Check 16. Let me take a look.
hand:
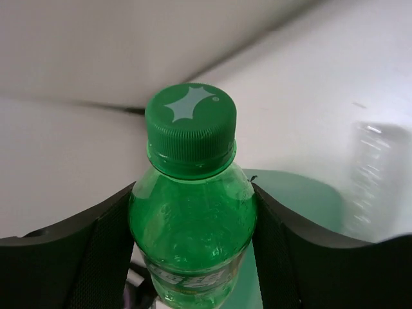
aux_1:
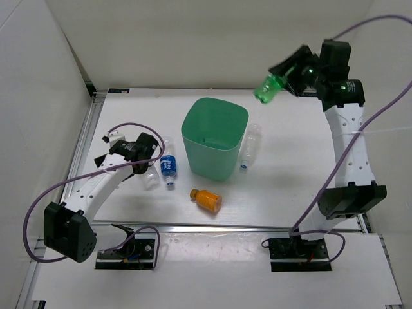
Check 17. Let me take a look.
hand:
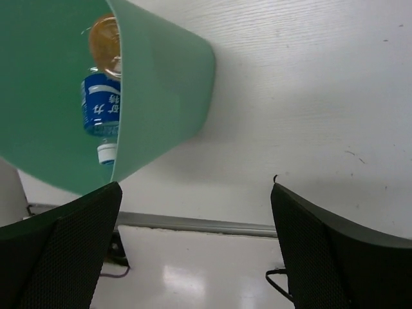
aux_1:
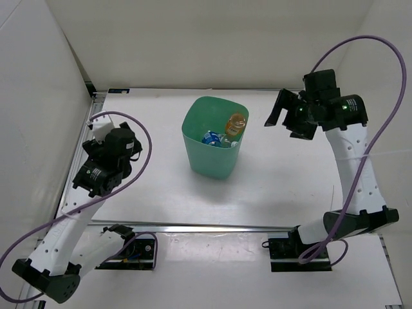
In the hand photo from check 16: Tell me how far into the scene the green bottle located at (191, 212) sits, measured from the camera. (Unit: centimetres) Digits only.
9.6
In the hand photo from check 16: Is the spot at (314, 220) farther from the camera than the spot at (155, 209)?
Yep.
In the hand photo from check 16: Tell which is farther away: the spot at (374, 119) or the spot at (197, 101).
spot at (374, 119)
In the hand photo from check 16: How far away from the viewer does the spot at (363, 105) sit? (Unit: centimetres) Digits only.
42.2
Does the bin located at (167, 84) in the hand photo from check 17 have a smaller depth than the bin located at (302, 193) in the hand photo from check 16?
Yep.
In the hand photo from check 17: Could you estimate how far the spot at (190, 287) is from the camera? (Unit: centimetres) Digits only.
60.1
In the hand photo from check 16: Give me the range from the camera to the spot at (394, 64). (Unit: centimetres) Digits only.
39.0
